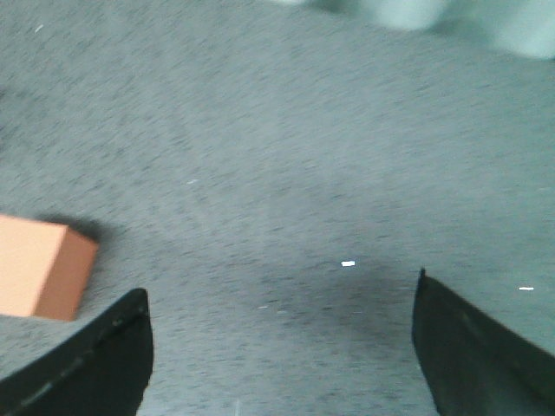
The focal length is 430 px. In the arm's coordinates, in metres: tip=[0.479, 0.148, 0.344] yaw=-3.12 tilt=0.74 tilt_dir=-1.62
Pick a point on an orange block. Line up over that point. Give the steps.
Orange block: at (47, 259)
Where the gripper would land: (266, 350)
Gap right in the picture ≈ -0.143 m
Gap up in the picture ≈ 0.056 m
Picture right, in the arm's axes = (cos(yaw), sin(yaw)) = (cos(-3.12), sin(-3.12)) = (-1.000, -0.022)
Picture up, in the arm's axes = (-sin(yaw), cos(yaw)) = (0.022, -1.000)
Move = gap right * picture right + gap up * picture up = -0.143 * (-1.000, -0.022) + 0.056 * (0.022, -1.000) = (0.144, -0.053) m
Goal = tip + move = (0.479, 0.148) + (0.144, -0.053) = (0.623, 0.095) m
Distance to move = sqrt(0.144^2 + (-0.053)^2) = 0.153 m
Lined up already (within 0.02 m)? 0.153 >= 0.02, so no
